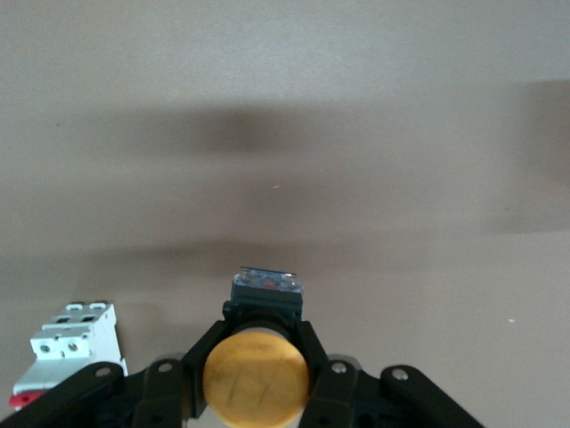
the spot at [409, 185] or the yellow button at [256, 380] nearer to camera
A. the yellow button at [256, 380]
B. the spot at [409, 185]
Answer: A
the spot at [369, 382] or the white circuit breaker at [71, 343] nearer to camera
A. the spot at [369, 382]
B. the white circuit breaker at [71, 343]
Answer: A
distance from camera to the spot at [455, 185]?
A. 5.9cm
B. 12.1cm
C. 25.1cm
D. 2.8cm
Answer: C
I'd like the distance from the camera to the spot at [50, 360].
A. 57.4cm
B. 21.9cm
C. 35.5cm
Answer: B
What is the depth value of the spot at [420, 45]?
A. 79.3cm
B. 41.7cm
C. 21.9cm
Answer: C
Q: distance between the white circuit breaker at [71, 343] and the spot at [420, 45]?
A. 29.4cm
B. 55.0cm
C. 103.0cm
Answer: A
